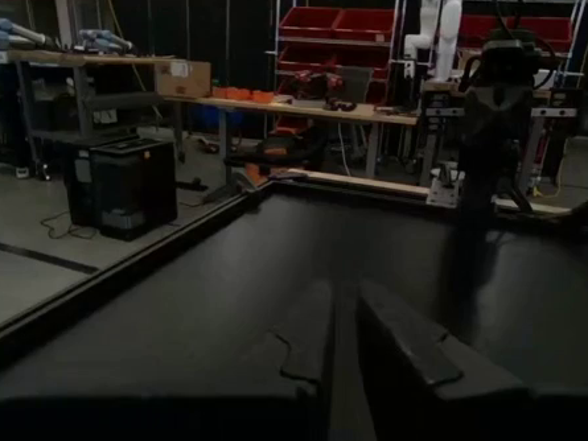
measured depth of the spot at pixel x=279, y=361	65 millimetres
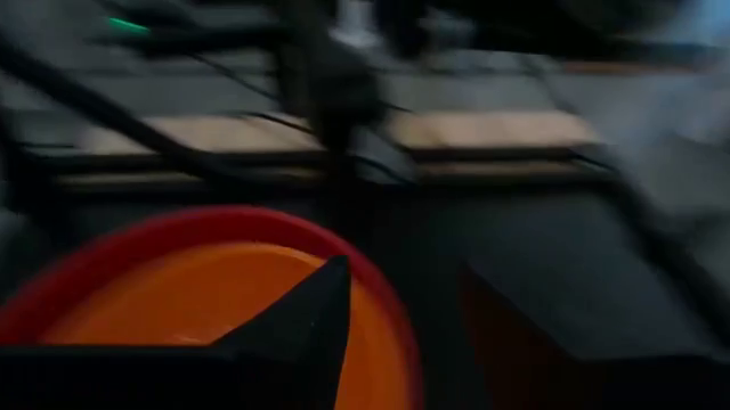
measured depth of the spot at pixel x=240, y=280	304 millimetres
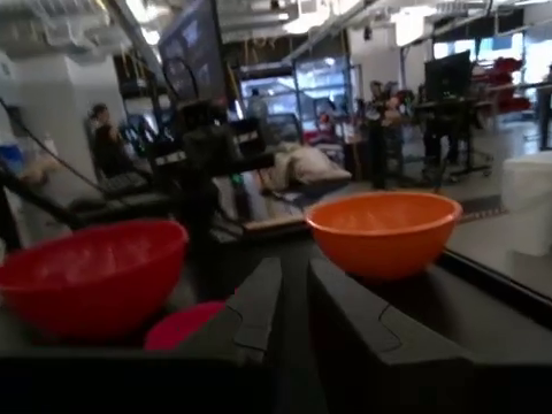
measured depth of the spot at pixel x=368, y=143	3787 millimetres
